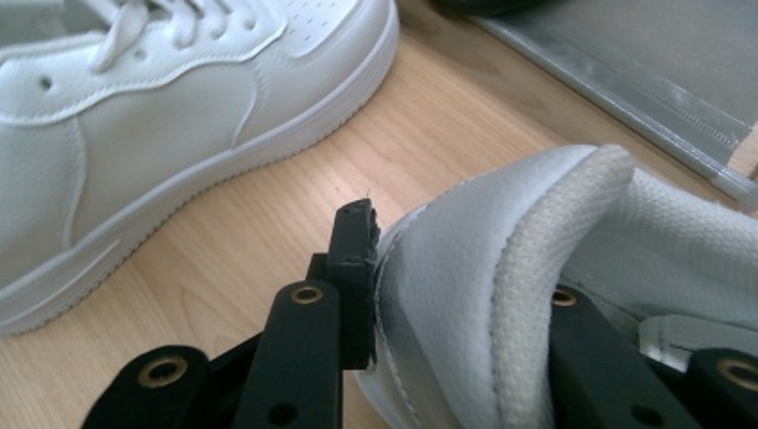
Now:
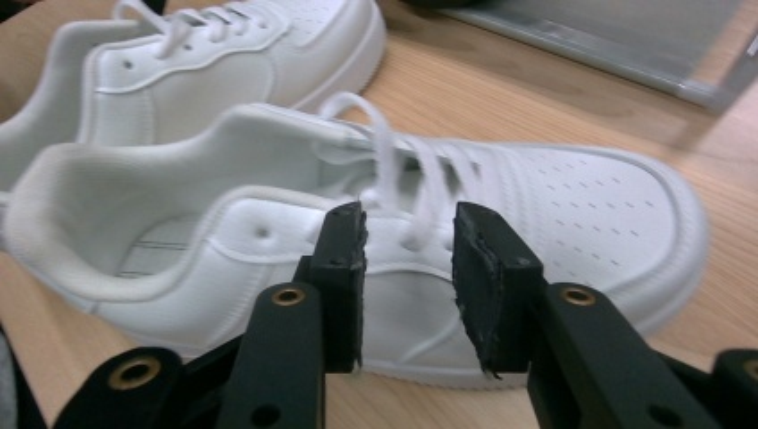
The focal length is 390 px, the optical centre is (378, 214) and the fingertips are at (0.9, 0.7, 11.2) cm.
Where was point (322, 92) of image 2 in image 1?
[309, 115]
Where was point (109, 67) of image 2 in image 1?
[16, 86]
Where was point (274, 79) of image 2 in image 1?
[257, 100]
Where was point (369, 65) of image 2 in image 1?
[374, 79]
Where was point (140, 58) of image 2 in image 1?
[65, 72]
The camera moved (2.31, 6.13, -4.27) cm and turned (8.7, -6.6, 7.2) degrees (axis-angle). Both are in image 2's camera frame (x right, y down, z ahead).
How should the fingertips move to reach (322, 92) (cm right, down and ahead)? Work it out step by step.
In image 1: (309, 115)
Lens distortion: small
Without the rotation = (309, 115) rotated by (-8.7, 6.6, -7.2) degrees = (348, 183)
Shift in y = 183 - 92 = 91 px
Pixels from centre = 183 - 214 = -31 px
Depth = (focal length × move down - pixels from centre × move ahead) / shift = (390 × 6.13 - (-31) × (-4.27)) / 91 = (2390.7 - 132.37) / 91 = 2258.33 / 91 = 24.8 cm
Right of the camera = (x - centre x) × depth / focal length = (322 - 378) × 24.8 / 390 = -3.6 cm
Down from the camera = (y - centre y) × depth / focal length = (92 - 214) × 24.8 / 390 = -7.8 cm
Offset = (right, down, depth) - fingertips = (-3.6, -7.8, 24.8) - (0.9, 0.7, 11.2) = (-4.5, -8.5, 13.6) cm
Would the fingertips close on that exact spot? no
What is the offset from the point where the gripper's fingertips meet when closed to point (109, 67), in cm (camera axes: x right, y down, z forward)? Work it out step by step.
In image 1: (16, 86)
Lens distortion: small
Without the rotation = (16, 86) rotated by (-8.7, 6.6, -7.2) degrees = (92, 195)
Shift in y = 195 - 67 = 128 px
Pixels from centre = 195 - 214 = -19 px
Depth = (focal length × move down - pixels from centre × move ahead) / shift = (390 × 6.13 - (-19) × (-4.27)) / 128 = (2390.7 - 81.13) / 128 = 2309.57 / 128 = 18.0 cm
Right of the camera = (x - centre x) × depth / focal length = (109 - 378) × 18.0 / 390 = -12.4 cm
Down from the camera = (y - centre y) × depth / focal length = (67 - 214) × 18.0 / 390 = -6.8 cm
Offset = (right, down, depth) - fingertips = (-12.4, -6.8, 18.0) - (0.9, 0.7, 11.2) = (-13.3, -7.5, 6.8) cm
Would the fingertips close on that exact spot? no
